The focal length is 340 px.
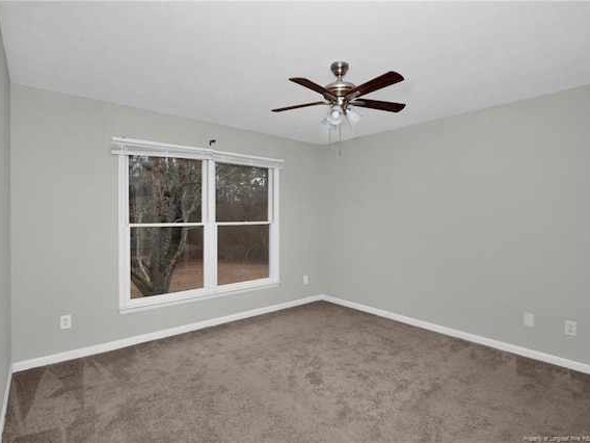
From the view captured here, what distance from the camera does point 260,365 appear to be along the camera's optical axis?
3093 millimetres

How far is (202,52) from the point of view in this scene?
239 centimetres

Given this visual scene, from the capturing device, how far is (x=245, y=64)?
101 inches

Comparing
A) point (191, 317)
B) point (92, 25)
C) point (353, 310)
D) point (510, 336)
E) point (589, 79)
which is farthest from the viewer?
point (353, 310)

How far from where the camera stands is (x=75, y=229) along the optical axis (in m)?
3.27

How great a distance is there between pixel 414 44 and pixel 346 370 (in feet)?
8.49

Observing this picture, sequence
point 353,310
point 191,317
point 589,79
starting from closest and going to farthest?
point 589,79, point 191,317, point 353,310

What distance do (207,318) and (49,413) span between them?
191 centimetres

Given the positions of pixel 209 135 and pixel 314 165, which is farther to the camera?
pixel 314 165

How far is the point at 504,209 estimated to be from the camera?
11.1ft

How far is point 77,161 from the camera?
129 inches

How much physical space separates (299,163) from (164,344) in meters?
2.98

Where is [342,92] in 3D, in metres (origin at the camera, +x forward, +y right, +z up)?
(2.29, 0.32, 0.86)

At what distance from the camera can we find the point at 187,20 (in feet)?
6.56

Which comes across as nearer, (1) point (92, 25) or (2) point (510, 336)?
(1) point (92, 25)

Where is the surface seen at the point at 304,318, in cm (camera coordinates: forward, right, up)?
(447, 13, -126)

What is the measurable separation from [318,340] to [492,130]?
2.83 metres

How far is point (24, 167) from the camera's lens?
302cm

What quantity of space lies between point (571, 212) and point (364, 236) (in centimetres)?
236

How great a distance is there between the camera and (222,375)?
289 cm

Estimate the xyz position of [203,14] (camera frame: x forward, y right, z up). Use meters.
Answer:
(1.94, -0.51, 1.16)

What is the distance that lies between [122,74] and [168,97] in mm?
541
